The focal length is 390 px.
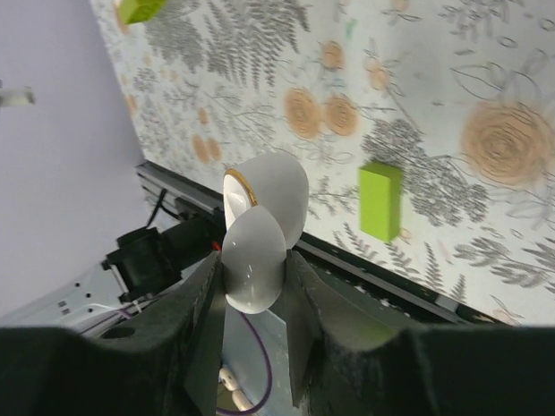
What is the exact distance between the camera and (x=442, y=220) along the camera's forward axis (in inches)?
9.33

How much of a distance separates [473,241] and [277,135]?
6.92 inches

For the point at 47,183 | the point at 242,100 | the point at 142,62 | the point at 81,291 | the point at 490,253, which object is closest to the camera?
the point at 490,253

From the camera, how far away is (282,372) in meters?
0.580

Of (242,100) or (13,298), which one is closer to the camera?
(242,100)

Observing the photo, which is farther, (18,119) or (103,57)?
(103,57)

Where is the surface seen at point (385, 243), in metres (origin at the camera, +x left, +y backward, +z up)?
(-0.077, -0.284, -0.026)

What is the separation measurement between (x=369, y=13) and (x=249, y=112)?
160 mm

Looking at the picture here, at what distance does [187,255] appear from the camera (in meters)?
0.527

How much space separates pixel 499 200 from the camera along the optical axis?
203 mm

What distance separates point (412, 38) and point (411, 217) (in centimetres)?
10.9

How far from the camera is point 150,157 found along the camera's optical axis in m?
0.669

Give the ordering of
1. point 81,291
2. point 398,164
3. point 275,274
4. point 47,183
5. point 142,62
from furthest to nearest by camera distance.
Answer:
1. point 47,183
2. point 142,62
3. point 81,291
4. point 398,164
5. point 275,274

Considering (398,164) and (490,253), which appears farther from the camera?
(398,164)

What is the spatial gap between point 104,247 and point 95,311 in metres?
0.369

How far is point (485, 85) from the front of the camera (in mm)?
185

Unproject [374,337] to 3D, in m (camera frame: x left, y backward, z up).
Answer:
(-0.017, -0.068, -0.023)

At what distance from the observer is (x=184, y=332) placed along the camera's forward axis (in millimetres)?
73

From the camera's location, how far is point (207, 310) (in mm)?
89

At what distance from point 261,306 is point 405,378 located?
0.102 metres

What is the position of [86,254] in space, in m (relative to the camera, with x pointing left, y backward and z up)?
(0.395, -0.775, -0.096)

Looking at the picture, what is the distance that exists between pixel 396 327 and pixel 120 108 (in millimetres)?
655

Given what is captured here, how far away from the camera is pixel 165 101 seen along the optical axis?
1.667 feet
